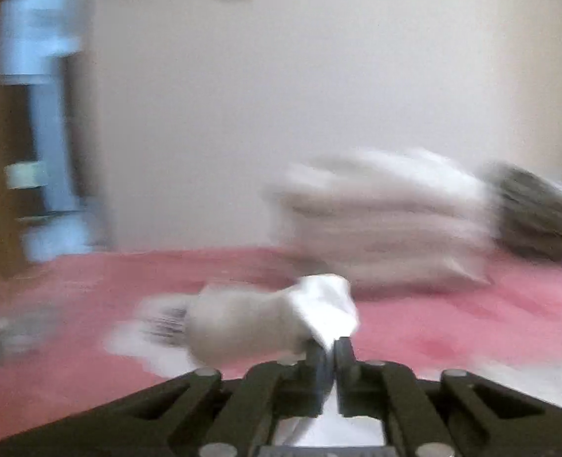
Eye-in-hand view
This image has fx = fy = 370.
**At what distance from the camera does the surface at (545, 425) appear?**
About 53 mm.

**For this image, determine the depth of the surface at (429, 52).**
Roughly 1262 mm from the viewpoint.

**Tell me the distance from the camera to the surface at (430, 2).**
Its depth is about 1192 mm.

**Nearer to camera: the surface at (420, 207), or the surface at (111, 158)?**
Pretty sure it's the surface at (420, 207).

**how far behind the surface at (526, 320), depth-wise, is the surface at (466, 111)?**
Approximately 896 mm.

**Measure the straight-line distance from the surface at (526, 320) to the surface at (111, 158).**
Just about 1773 mm.

